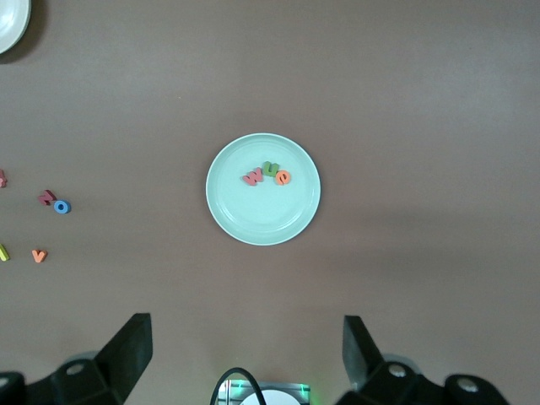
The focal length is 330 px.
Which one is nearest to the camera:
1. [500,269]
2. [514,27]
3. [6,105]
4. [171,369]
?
[514,27]

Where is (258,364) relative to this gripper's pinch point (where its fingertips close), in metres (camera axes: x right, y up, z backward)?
(-0.018, -0.277, -0.518)

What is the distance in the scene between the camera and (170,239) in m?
0.62

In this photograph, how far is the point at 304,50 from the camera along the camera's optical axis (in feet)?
1.75

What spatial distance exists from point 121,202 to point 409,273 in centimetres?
56.1

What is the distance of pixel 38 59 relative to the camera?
545 mm

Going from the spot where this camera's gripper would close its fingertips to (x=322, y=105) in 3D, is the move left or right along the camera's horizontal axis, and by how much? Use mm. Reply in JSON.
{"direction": "right", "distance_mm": 97}

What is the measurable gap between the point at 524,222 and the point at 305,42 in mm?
513

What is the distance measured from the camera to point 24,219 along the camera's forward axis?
614 mm

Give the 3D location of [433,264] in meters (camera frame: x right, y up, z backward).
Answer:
(0.308, -0.116, -0.621)

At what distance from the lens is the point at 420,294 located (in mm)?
636

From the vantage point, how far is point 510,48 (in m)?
0.53

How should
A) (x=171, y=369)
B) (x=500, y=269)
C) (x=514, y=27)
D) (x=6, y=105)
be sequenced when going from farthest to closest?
(x=171, y=369) > (x=500, y=269) > (x=6, y=105) > (x=514, y=27)

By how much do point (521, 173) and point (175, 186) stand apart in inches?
24.38

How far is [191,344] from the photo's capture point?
2.210 ft

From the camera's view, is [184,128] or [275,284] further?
[275,284]

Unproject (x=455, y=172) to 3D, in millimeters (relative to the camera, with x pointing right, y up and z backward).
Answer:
(326, 56, -578)

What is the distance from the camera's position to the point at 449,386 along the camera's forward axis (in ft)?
0.32

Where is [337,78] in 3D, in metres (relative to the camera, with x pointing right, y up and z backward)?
(0.108, 0.209, -0.544)

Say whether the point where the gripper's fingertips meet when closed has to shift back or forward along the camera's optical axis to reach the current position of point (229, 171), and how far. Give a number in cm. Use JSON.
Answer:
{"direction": "forward", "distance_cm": 41.2}

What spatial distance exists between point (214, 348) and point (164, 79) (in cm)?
52.8

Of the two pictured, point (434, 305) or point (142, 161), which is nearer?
point (142, 161)

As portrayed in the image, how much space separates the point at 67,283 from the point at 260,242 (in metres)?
0.40

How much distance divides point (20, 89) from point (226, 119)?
0.36 metres

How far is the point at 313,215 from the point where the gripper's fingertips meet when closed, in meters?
0.42

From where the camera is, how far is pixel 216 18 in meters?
0.52

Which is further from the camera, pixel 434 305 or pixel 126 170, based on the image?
pixel 434 305
